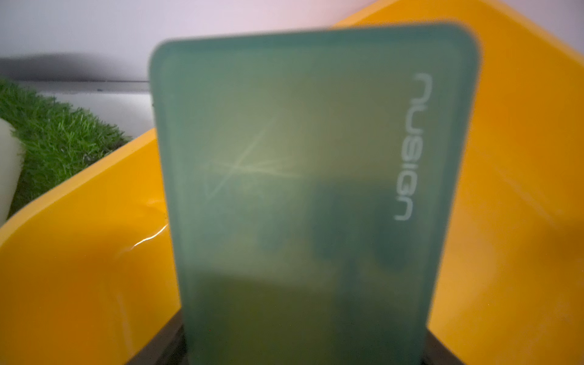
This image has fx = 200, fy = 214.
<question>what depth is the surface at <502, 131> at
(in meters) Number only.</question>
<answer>0.161</answer>
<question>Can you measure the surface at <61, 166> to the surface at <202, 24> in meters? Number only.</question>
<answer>0.171</answer>
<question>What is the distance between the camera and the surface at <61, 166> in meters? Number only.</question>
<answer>0.177</answer>
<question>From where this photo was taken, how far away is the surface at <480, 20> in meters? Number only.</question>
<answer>0.144</answer>
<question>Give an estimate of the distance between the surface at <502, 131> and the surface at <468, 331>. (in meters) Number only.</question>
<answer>0.142</answer>
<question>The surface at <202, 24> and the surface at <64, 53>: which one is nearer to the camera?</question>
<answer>surface at <202, 24></answer>
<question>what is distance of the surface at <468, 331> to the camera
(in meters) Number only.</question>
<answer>0.142</answer>
